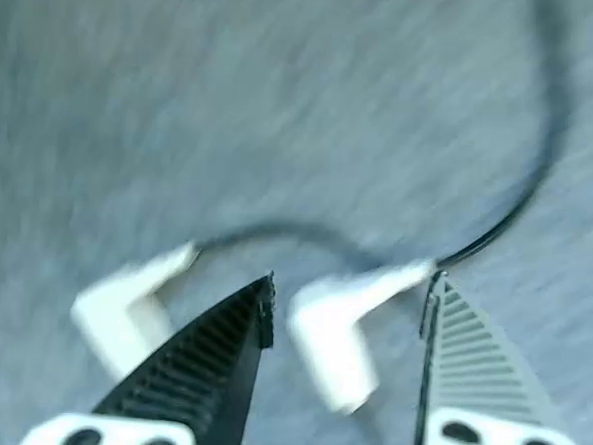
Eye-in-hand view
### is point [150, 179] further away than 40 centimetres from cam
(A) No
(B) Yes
(A)

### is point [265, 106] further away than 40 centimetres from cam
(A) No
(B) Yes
(A)

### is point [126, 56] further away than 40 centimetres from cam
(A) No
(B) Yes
(A)

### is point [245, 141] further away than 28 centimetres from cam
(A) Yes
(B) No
(B)

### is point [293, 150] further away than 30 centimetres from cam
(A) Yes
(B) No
(B)

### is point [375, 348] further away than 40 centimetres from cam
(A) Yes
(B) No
(B)

